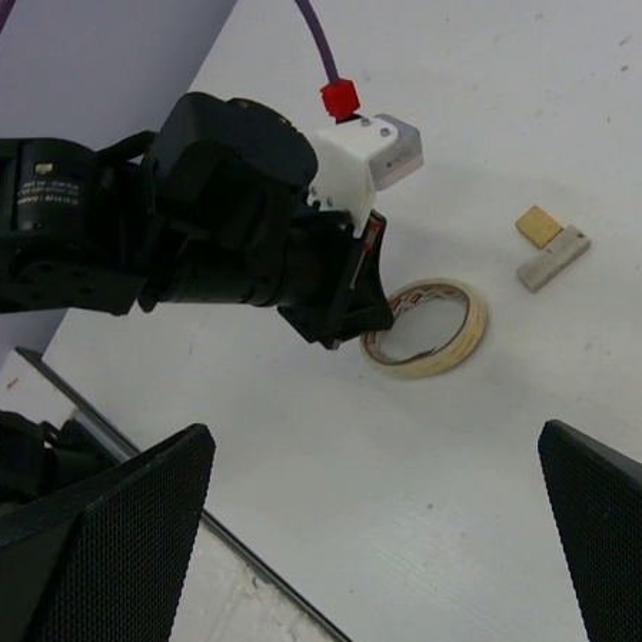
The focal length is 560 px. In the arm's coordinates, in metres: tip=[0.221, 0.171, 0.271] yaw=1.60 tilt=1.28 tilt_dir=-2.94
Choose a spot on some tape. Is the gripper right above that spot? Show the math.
Tape: at (429, 363)
Going straight down, the gripper lands at: (583, 504)
Gap right in the image ≈ -0.100 m
Gap up in the image ≈ 0.110 m
Image right, in the arm's axes = (cos(yaw), sin(yaw)) = (cos(1.60), sin(1.60)) = (-0.029, 1.000)
Image up, in the arm's axes = (-sin(yaw), cos(yaw)) = (-1.000, -0.029)
Move = gap right × image right + gap up × image up = -0.100 × (-0.029, 1.000) + 0.110 × (-1.000, -0.029) = (-0.107, -0.103) m
New position = tip + move = (0.221, 0.171) + (-0.107, -0.103) = (0.114, 0.068) m
Distance to move = √((-0.107)² + (-0.103)²) = 0.149 m
Lined up (within 0.02 m)? 0.149 ≥ 0.02, so no
